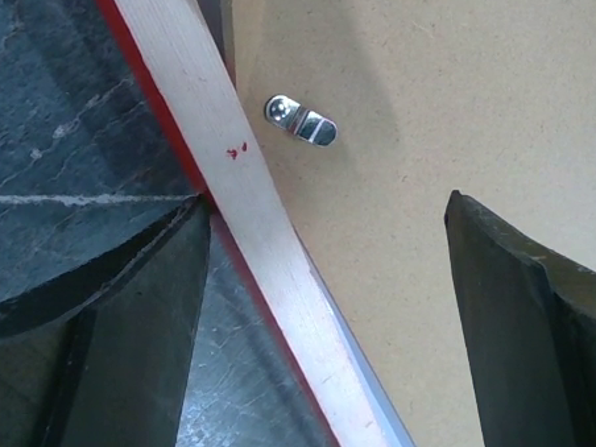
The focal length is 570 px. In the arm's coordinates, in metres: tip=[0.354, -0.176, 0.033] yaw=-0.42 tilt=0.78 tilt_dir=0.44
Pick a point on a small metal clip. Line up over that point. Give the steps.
Small metal clip: at (292, 116)
Spot straight below the gripper: (298, 187)
Gap right in the image ≈ -0.002 m
Gap up in the image ≈ 0.021 m
Image right, in the arm's axes = (cos(yaw), sin(yaw)) = (cos(-0.42), sin(-0.42)) = (0.913, -0.408)
Image up, in the arm's axes = (-sin(yaw), cos(yaw)) = (0.408, 0.913)
Move = gap right × image right + gap up × image up = -0.002 × (0.913, -0.408) + 0.021 × (0.408, 0.913) = (0.007, 0.020) m
Goal = tip + move = (0.354, -0.176) + (0.007, 0.020) = (0.361, -0.156) m
Distance to move = √(0.007² + 0.020²) = 0.021 m
Lined up to begin with (within 0.02 m)? 0.021 ≥ 0.02, so no
